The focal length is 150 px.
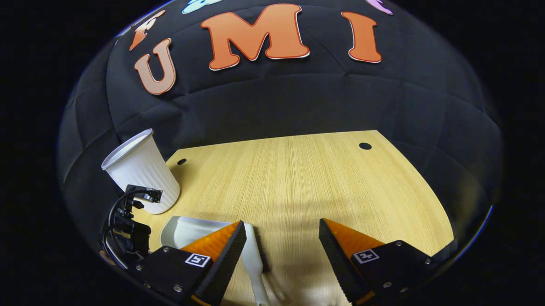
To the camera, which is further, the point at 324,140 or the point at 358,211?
the point at 324,140

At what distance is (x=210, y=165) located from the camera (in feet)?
1.879

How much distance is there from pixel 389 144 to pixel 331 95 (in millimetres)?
327

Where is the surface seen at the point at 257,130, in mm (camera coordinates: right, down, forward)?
(-64, -115, 653)

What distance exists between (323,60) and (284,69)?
15.2 cm

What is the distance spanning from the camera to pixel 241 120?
62.9 centimetres

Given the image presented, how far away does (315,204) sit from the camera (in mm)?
328

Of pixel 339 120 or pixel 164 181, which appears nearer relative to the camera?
pixel 164 181

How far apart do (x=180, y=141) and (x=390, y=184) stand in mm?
956

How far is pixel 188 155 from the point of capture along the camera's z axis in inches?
27.24

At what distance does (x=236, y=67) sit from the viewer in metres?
0.475

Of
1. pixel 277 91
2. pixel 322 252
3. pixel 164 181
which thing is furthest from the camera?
pixel 277 91

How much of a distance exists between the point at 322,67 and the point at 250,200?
57.2 centimetres

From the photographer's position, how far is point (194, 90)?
1.778 ft

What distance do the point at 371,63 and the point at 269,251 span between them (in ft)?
2.540

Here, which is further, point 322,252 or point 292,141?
point 292,141

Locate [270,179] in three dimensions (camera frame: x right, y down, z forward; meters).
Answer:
(-0.007, 0.091, 0.444)

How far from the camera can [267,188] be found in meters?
0.414

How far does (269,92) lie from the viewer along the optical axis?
0.539 meters

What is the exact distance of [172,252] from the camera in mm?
62

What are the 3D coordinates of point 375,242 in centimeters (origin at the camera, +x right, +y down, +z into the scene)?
(7.9, 7.8, 7.4)

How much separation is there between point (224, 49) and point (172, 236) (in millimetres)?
715

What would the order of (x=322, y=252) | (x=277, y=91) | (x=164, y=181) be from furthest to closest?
(x=277, y=91) → (x=164, y=181) → (x=322, y=252)
